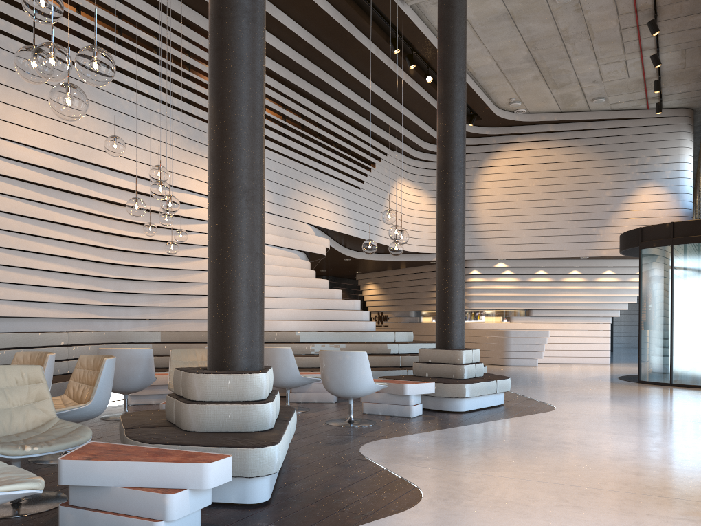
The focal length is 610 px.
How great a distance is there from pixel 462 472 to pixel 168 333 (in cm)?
584

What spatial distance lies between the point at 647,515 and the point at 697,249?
8.25 metres

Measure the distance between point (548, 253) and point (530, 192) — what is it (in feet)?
5.23

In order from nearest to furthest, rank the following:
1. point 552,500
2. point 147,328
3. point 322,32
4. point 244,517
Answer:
point 244,517 < point 552,500 < point 147,328 < point 322,32

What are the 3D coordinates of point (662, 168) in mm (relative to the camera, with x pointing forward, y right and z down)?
(14697, 7345, -2209)

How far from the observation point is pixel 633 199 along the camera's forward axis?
48.5 ft

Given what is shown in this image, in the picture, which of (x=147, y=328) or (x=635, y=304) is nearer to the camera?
(x=147, y=328)

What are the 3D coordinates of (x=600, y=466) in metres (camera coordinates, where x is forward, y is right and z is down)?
(4.25, 1.80, 1.46)

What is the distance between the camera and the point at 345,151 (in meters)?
17.0

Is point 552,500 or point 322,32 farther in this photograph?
point 322,32

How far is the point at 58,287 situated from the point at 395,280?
1239 centimetres

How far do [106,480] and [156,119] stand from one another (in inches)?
246

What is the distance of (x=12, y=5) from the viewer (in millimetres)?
6620

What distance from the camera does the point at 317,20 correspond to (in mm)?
9923

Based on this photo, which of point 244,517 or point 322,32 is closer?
point 244,517

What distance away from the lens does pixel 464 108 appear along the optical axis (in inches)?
318

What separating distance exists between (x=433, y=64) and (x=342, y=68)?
1.86 m

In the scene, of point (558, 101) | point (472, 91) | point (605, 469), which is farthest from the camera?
point (558, 101)

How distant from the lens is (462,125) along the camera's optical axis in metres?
8.04

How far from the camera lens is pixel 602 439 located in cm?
529

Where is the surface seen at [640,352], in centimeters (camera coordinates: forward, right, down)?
(1074, 516, 159)

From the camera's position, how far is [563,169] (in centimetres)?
1532

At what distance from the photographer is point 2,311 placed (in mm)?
6381
